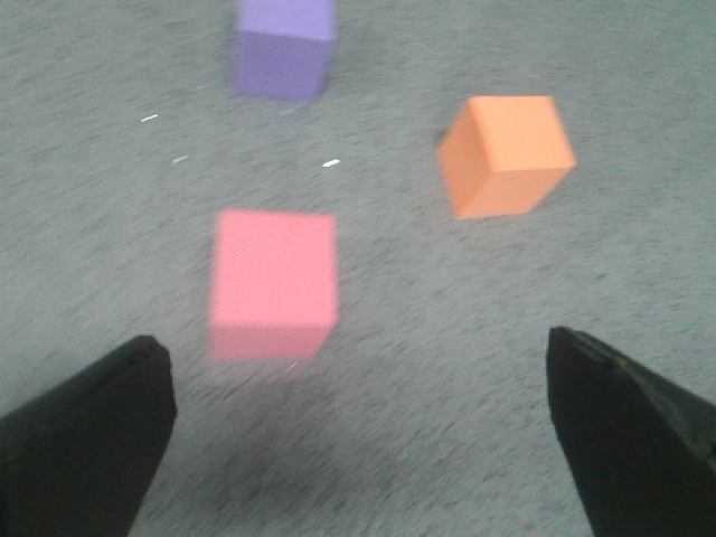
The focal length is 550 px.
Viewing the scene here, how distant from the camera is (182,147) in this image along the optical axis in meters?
0.368

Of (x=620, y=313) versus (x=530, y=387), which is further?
(x=620, y=313)

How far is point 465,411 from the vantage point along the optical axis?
332 millimetres

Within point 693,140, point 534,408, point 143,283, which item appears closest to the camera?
point 143,283

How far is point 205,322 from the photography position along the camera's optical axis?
1.043ft

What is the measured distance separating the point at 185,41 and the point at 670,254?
401 mm

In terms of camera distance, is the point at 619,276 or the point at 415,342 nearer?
the point at 415,342

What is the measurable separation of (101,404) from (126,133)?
322 millimetres

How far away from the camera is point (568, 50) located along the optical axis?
0.511 m

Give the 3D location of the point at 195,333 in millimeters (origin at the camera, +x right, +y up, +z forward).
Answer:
(-93, -51, 314)

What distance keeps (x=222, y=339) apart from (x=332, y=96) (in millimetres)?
217

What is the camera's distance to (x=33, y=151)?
0.340 metres

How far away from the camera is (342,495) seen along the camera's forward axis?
0.294 metres

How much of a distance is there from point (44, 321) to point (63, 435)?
264 millimetres

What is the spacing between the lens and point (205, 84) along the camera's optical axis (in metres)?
0.396

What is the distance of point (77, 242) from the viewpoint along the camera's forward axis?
0.321m

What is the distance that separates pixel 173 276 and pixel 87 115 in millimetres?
129

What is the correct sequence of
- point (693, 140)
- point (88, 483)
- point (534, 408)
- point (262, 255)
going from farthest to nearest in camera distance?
point (693, 140) → point (534, 408) → point (262, 255) → point (88, 483)

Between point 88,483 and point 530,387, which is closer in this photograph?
point 88,483

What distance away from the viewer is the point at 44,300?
302mm

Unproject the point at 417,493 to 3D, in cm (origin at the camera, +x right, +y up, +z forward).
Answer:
(3.2, -13.8, 30.4)

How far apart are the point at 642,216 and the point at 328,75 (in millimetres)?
271

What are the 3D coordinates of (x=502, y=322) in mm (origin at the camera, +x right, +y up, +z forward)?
(96, -53, 366)
